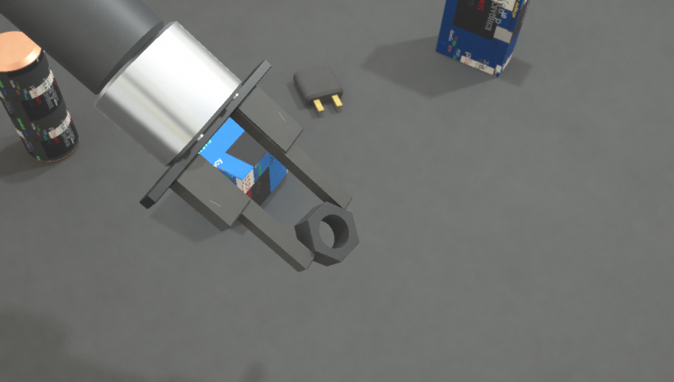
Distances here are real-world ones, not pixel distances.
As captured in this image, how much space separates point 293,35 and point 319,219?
486 millimetres

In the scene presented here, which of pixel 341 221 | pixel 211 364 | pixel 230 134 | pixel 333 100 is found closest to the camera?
pixel 341 221

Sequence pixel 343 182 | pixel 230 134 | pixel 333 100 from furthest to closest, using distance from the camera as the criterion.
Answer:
pixel 333 100 → pixel 343 182 → pixel 230 134

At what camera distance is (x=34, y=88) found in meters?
0.606

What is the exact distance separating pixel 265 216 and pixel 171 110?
7.9 cm

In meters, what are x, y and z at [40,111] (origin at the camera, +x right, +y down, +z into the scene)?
(-0.283, -0.076, 0.627)

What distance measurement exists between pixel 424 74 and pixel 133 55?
1.653 ft

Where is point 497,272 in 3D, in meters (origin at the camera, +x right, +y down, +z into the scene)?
(0.153, 0.078, 0.626)

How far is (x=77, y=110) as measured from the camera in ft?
2.396

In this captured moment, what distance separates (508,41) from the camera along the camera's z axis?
2.443ft

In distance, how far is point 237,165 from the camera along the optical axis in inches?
23.80

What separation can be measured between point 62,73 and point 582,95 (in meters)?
0.612

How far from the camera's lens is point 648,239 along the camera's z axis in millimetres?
655

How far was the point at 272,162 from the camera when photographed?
2.098ft

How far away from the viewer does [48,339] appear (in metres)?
0.569

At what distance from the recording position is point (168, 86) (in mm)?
339

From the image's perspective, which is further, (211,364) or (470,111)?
(470,111)

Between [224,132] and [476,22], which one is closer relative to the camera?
[224,132]

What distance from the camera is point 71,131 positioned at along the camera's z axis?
0.676 meters

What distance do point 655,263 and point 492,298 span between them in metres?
0.172

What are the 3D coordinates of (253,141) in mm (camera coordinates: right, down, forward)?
(-79, -47, 623)

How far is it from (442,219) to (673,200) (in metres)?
0.248
